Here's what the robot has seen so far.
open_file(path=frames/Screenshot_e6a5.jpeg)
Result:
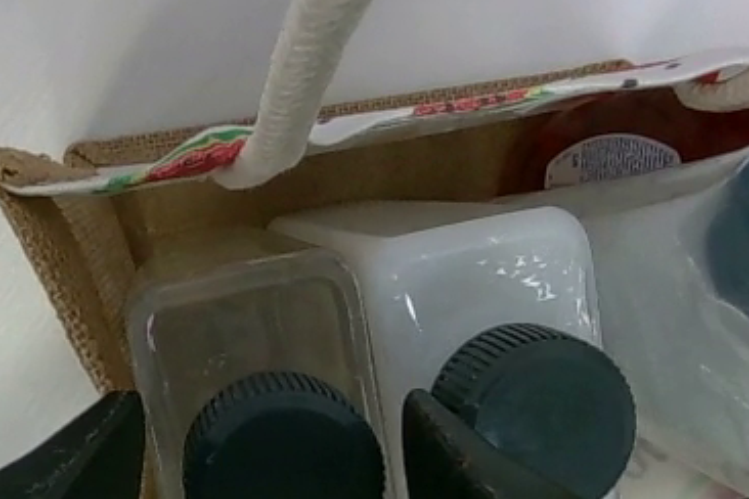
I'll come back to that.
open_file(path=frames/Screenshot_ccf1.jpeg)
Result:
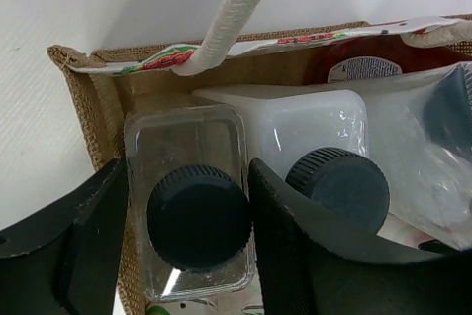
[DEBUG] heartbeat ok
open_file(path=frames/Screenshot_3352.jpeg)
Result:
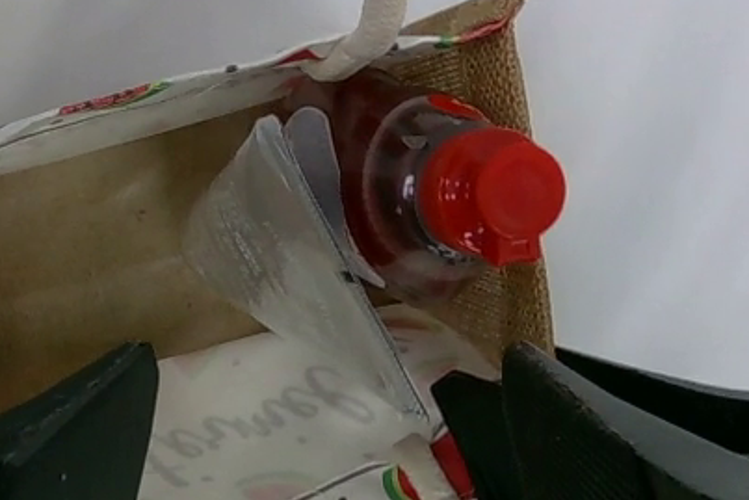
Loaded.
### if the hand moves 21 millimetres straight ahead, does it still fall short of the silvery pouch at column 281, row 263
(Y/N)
Y

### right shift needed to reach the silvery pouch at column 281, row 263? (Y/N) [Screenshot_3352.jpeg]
N

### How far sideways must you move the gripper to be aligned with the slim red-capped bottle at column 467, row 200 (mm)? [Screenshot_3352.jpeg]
right 31 millimetres

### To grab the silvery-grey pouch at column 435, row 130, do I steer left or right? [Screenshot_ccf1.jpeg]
right

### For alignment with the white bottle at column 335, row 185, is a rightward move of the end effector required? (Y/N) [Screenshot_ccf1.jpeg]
Y

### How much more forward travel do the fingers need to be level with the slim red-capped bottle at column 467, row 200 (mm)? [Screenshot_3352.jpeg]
about 30 millimetres

